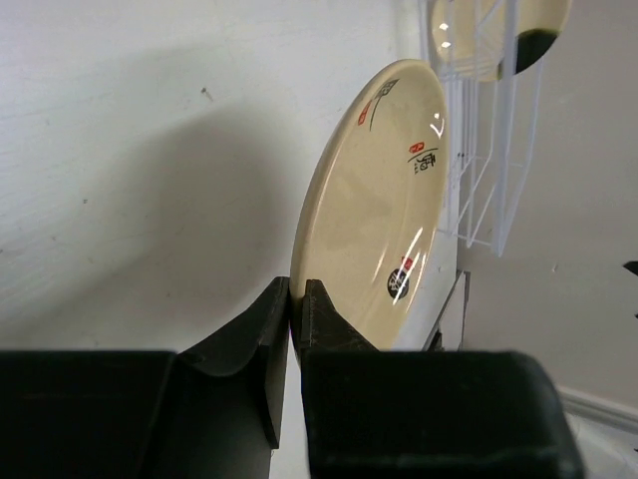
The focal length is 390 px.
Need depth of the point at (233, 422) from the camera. 56 millimetres
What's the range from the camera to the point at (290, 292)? 132 millimetres
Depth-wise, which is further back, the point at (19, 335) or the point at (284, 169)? the point at (284, 169)
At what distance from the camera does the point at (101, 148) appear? 171 millimetres
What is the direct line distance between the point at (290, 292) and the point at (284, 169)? 169 millimetres
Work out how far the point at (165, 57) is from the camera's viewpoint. 190 millimetres
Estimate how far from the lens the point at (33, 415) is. 31 millimetres
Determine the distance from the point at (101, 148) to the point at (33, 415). 166 millimetres
